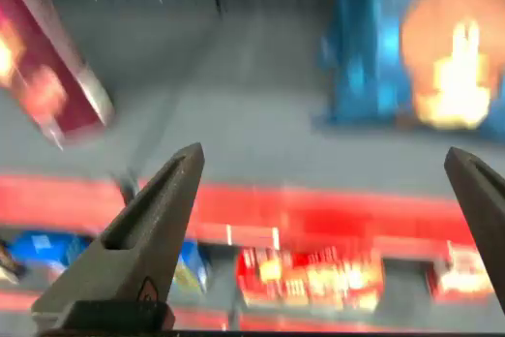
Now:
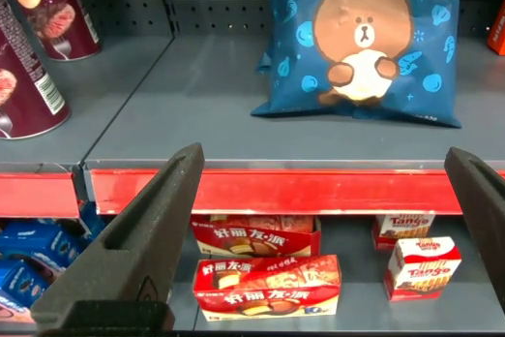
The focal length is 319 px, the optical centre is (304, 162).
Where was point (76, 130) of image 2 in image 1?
[124, 133]
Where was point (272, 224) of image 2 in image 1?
hidden
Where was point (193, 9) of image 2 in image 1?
out of view
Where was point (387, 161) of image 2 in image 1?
hidden
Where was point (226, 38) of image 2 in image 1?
[277, 16]
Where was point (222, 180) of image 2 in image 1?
[282, 206]
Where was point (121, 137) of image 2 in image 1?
[171, 146]
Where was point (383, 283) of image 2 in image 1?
[425, 279]
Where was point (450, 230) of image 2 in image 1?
hidden
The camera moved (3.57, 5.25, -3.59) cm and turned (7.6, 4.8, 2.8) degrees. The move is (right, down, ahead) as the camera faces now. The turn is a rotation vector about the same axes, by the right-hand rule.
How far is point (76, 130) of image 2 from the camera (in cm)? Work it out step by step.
In image 1: (124, 133)
Lens distortion: small
Corrected for the turn = (124, 133) rotated by (-7.6, -4.8, -2.8) degrees = (87, 185)
Shift in y = 185 - 130 = 55 px
Pixels from centre = 185 - 162 = 23 px
Depth = (focal length * move down - pixels from centre * move ahead) / shift = (319 * 5.25 - 23 * (-3.59)) / 55 = (1674.75 - (-82.57)) / 55 = 1757.32 / 55 = 32.0 cm
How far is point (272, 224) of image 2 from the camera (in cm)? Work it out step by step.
In image 1: hidden, so can't triangulate
Depth by eye ~ 58.0 cm
